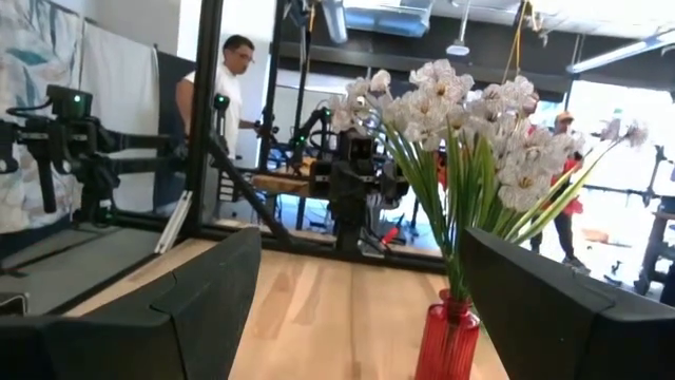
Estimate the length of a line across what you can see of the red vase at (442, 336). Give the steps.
True span ≈ 4.9 cm
Edges: (424, 333), (476, 343)
Span in the image = √((476 - 424)² + (343 - 333)²) = 53 px
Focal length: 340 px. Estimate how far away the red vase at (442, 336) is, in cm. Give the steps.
Depth = focal length × true span / span in the image = 340 × 4.9 / 53 = 31.4 cm
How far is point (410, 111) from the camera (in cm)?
30.7
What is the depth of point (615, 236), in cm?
376.4
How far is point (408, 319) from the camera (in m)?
0.538
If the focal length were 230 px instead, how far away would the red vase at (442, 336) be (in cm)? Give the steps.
Depth = focal length × true span / span in the image = 230 × 4.9 / 53 = 21.3 cm
